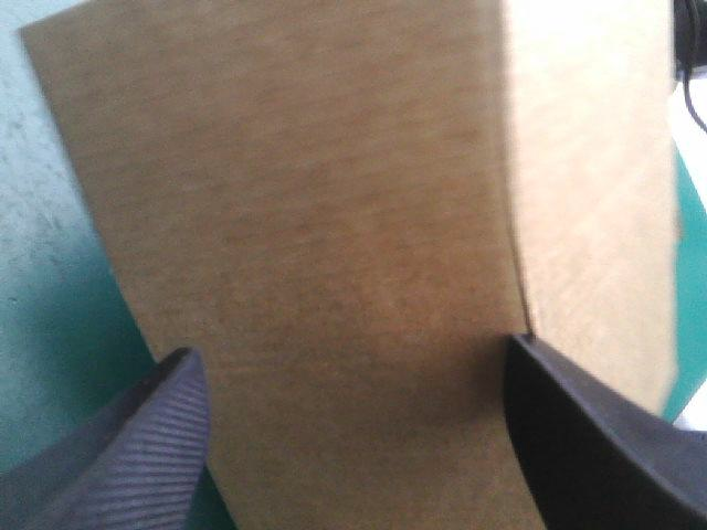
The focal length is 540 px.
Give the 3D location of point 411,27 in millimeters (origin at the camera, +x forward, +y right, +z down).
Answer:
(98, 11, -38)

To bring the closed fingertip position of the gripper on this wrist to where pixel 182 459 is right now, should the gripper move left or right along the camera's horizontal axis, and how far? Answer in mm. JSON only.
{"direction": "left", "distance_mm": 33}

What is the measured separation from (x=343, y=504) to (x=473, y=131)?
113 millimetres

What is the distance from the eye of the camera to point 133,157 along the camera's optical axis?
12.5 centimetres

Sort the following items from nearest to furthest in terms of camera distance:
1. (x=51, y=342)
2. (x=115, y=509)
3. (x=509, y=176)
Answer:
1. (x=115, y=509)
2. (x=509, y=176)
3. (x=51, y=342)

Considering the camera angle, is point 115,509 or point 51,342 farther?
point 51,342

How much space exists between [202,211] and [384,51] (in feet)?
0.18

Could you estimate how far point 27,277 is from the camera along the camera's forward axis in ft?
0.93

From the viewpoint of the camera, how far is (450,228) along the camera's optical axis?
0.11 metres

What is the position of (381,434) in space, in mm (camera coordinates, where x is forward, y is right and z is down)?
(141, 8, 51)

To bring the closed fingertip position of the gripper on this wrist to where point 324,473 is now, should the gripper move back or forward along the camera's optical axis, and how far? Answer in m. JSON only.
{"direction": "forward", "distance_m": 0.033}

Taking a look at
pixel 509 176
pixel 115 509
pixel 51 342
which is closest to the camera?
pixel 115 509

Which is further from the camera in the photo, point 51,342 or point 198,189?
point 51,342

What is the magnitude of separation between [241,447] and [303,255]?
69 mm

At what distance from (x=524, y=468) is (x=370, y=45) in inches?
3.47

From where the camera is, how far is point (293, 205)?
119 millimetres

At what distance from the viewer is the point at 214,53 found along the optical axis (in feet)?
0.36

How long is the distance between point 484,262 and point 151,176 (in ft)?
0.25

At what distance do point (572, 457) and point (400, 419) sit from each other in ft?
0.18

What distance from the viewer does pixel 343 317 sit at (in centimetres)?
12.8

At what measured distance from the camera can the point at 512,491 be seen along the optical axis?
0.453ft

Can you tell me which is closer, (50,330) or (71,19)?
(71,19)

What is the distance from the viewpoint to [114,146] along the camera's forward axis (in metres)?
0.12

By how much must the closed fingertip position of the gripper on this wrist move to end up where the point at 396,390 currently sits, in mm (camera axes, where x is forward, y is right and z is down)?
(13, 10, 6)

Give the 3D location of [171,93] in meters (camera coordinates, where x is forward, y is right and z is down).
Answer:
(0.116, -0.037, -0.031)

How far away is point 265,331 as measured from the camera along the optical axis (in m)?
0.14

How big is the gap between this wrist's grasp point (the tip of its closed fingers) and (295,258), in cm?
3.0
